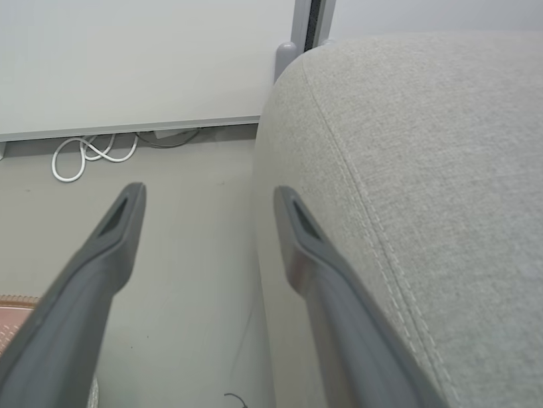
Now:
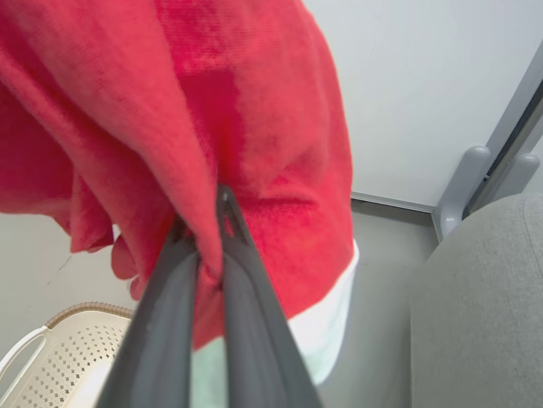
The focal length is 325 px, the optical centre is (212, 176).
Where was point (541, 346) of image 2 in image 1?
[317, 156]
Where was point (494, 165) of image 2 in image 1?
hidden
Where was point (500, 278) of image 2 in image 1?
[286, 120]
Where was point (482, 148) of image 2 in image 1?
[289, 44]
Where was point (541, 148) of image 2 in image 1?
[335, 32]
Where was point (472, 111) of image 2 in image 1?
[268, 7]
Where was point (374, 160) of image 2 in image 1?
[202, 80]
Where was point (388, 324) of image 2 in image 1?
[249, 229]
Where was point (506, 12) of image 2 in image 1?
out of view
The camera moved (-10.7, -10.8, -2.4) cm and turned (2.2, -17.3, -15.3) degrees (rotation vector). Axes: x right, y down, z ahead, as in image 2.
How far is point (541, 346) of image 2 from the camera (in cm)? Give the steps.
Match in image 1: (317, 156)
Lens distortion: too large to triangulate
Estimated depth: about 23.4 cm
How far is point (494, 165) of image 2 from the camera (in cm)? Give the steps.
Match in image 1: hidden, so can't triangulate
Estimated depth: about 58.9 cm
